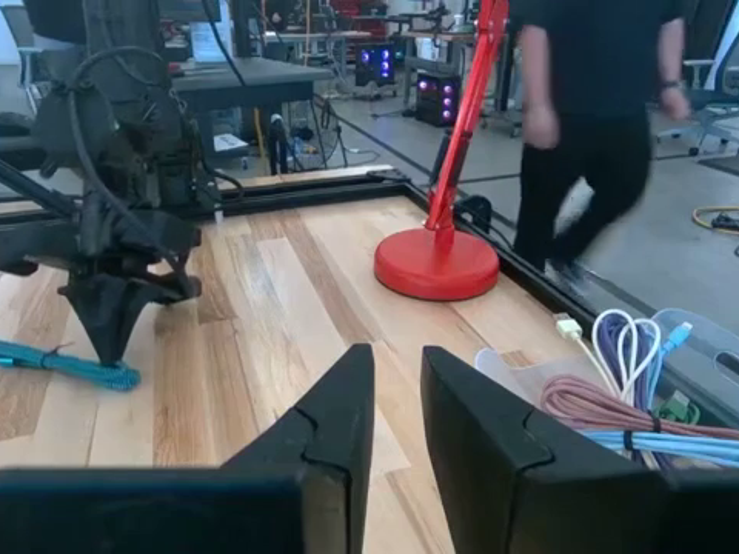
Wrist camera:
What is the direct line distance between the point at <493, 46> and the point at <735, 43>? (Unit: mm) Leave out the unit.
4305
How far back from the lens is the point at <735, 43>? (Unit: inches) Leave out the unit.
146.1
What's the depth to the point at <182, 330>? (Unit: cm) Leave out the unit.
48.9
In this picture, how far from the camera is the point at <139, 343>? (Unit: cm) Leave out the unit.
46.7
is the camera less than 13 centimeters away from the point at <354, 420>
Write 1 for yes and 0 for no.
1
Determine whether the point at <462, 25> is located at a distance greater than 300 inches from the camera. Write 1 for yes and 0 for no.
0
